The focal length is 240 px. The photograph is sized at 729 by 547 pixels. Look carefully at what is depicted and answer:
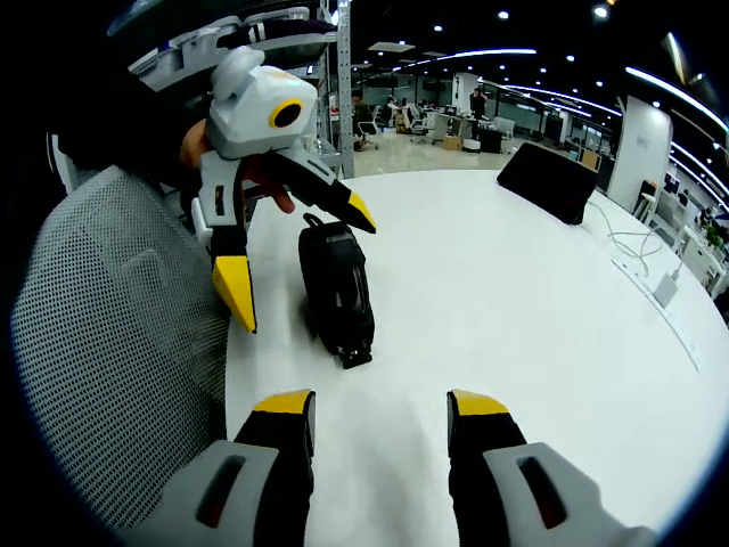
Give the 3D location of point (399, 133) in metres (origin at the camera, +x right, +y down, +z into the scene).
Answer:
(0.477, -2.927, 4.199)

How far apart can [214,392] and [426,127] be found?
470.1cm

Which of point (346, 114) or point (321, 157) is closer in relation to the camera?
point (346, 114)

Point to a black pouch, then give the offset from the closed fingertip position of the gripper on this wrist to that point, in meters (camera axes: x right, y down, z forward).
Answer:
(336, 291), offset (-0.031, -0.054, 0.042)

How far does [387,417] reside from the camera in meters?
0.15

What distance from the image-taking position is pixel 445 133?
11.842 ft

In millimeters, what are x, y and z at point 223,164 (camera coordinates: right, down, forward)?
(-111, -85, 137)

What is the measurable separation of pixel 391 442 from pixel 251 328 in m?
0.12

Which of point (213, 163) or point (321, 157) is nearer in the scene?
point (213, 163)

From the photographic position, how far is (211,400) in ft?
0.52

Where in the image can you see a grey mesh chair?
(113, 343)

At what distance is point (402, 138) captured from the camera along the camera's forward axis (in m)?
3.99

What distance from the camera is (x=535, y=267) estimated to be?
0.27 metres

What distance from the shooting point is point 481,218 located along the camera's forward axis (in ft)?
1.20

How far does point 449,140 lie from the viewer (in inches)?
135.35

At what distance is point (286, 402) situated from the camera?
3.49 inches

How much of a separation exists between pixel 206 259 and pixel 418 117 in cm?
479.8

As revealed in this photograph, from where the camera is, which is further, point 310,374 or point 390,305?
point 390,305

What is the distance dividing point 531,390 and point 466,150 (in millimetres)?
4306
